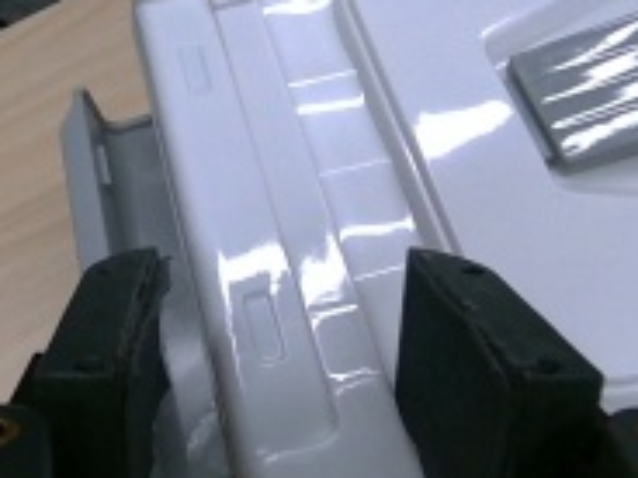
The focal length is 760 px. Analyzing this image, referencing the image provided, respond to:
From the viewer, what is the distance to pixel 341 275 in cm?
13.7

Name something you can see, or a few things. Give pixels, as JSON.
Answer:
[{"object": "box", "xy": [591, 209]}, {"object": "grey latch", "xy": [116, 188]}]

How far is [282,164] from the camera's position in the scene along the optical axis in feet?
0.511

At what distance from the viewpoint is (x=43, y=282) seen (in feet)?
0.867

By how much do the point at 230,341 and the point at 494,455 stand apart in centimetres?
5.2

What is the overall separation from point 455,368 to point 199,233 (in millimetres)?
63

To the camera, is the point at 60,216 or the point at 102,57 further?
the point at 102,57

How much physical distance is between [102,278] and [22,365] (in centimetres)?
17.1

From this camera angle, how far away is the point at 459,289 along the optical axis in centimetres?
9.4

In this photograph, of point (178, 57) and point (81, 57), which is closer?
point (178, 57)

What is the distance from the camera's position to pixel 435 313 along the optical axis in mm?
95

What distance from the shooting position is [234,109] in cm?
16.3

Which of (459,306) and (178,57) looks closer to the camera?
(459,306)

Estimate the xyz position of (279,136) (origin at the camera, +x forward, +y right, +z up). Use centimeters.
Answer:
(16.2, -0.9, 2.2)

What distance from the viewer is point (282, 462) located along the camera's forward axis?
106 mm

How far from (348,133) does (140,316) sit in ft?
0.311

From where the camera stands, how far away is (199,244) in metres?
0.136

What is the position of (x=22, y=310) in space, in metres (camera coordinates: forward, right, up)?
(0.258, -0.106, -0.025)
